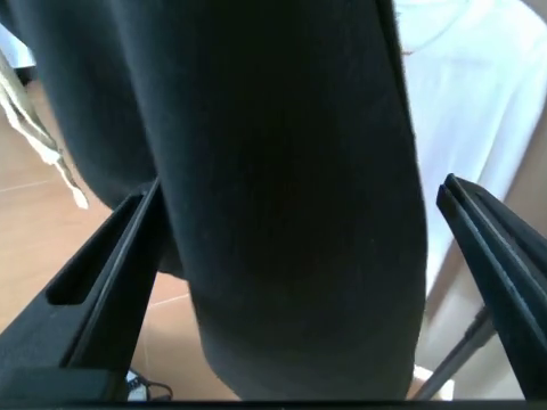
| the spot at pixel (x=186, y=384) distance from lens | 1.11 m |
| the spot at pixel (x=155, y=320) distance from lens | 1.23 m |
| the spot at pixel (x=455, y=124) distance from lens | 0.59 m |
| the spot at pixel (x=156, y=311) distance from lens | 1.25 m |
